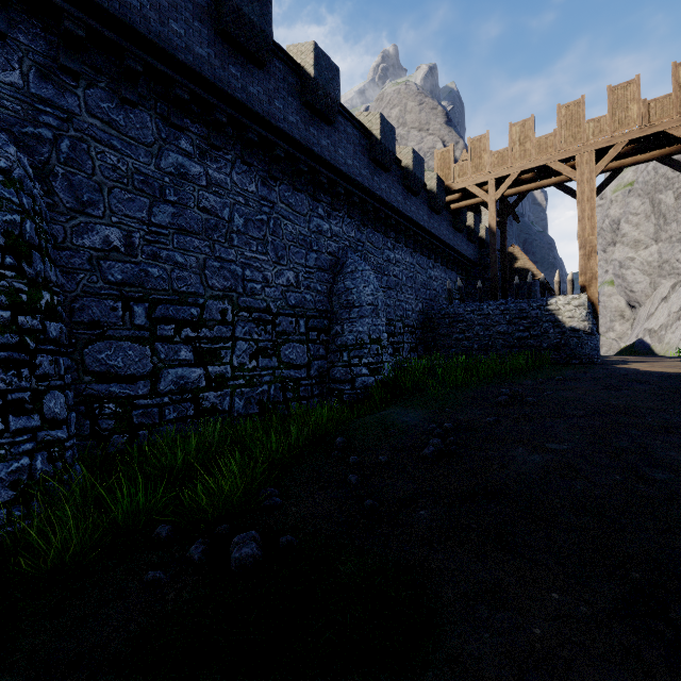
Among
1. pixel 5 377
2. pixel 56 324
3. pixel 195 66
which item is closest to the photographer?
pixel 5 377

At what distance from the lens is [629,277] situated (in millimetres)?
45781

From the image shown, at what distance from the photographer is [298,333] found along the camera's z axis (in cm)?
1110

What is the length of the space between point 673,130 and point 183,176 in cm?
1872

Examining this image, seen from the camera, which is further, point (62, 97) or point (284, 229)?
point (284, 229)

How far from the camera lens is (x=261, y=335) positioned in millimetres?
9875

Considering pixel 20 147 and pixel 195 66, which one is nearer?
pixel 20 147

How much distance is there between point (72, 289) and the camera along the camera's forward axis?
6340mm

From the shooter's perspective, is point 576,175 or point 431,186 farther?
point 431,186

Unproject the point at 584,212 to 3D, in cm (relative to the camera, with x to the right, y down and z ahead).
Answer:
(1113, -584, 1552)

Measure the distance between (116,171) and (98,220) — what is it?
1.14 m

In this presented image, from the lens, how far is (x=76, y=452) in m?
5.71

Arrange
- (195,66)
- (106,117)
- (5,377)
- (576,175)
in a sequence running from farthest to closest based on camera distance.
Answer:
(576,175)
(195,66)
(106,117)
(5,377)

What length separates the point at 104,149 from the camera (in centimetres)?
680

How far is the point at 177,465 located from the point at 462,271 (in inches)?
911

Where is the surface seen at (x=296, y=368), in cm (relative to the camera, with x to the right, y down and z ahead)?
(-143, 91, 1099)

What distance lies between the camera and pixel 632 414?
23.9 feet

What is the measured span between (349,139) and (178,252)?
27.6 ft

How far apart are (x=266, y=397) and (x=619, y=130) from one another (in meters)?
18.5

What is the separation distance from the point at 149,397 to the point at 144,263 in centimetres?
290

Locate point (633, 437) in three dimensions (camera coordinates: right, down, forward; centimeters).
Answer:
(524, 174, 609)

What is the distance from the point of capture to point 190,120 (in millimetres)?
8281

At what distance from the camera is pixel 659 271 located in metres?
41.2
